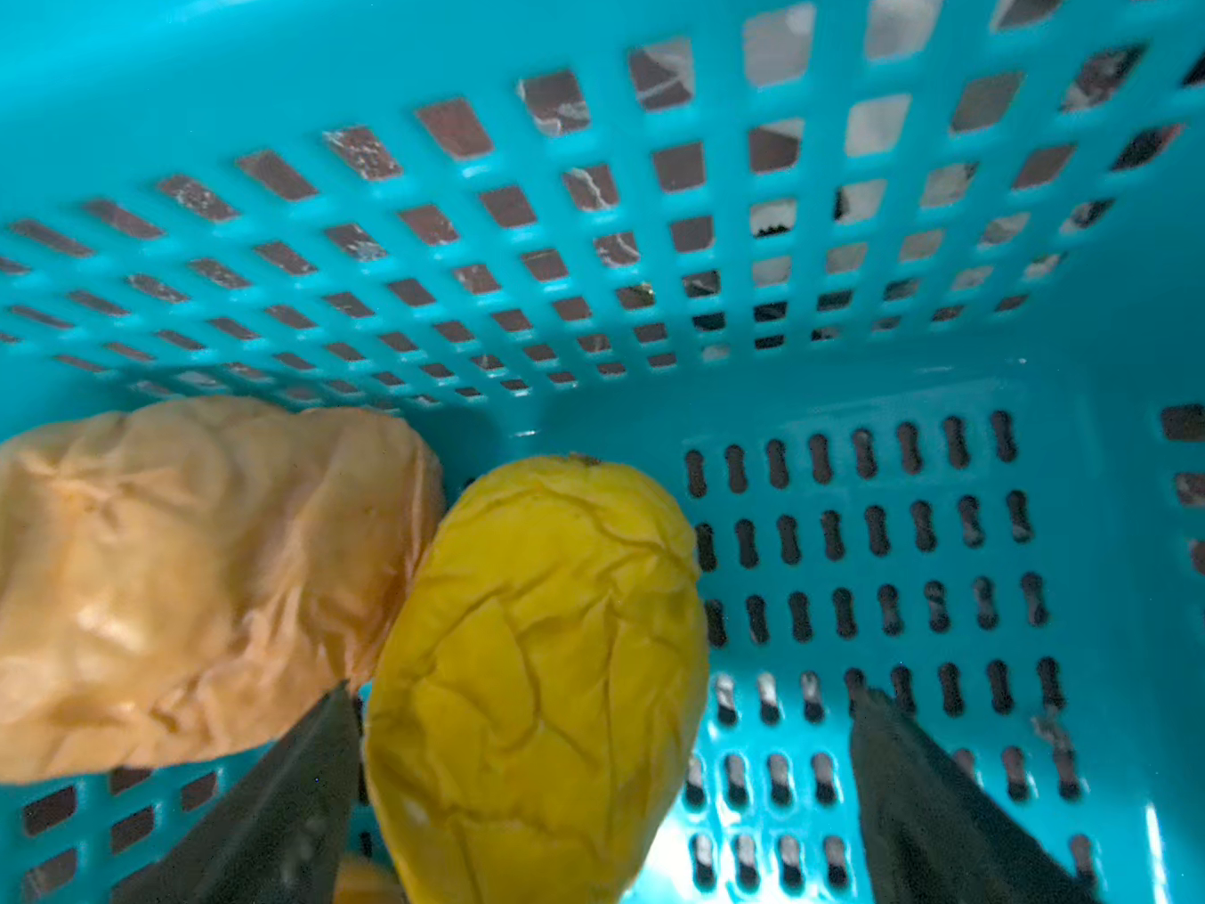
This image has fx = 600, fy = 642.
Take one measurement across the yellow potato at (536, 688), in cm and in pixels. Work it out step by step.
True size ≈ 5.6 cm
Opposite edges: (373, 688), (707, 688)
Size in pixels = 707 − 373 = 334 px
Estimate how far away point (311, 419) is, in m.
0.11
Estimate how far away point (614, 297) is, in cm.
9.6
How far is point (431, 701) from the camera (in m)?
0.09
